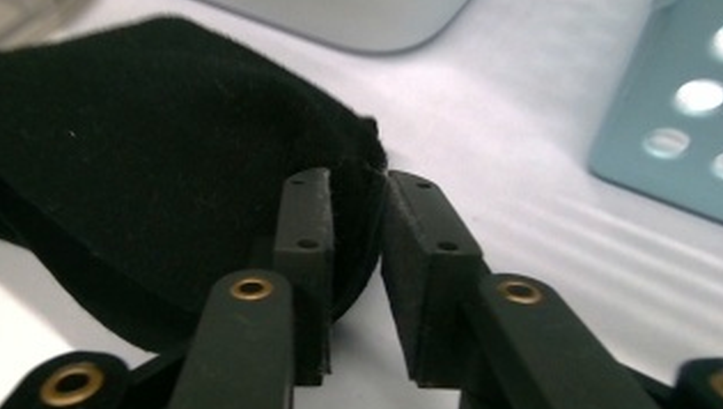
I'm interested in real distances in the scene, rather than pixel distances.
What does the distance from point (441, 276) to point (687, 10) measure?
76 millimetres

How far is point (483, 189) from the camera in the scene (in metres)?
0.148

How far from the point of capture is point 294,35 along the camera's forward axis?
18.9 cm

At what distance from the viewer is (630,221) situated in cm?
14.2

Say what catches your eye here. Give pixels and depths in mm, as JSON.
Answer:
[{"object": "sock", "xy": [115, 150], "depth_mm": 116}]

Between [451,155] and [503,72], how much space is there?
4.2 cm

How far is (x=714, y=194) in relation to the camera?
13.2 centimetres

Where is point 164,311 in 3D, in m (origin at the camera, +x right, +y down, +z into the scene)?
(-0.040, 0.022, 0.098)

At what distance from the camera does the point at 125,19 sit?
0.200 metres

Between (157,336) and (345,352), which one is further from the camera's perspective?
(345,352)

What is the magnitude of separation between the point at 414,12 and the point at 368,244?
3.68 inches

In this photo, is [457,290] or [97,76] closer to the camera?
[457,290]

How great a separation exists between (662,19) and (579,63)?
7.3 cm

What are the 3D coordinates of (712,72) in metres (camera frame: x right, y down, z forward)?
(0.072, -0.027, 0.109)

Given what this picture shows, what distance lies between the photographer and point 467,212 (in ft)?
0.473

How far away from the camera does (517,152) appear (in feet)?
0.511

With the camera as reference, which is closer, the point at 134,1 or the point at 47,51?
the point at 47,51

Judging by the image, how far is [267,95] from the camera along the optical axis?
12.2 cm
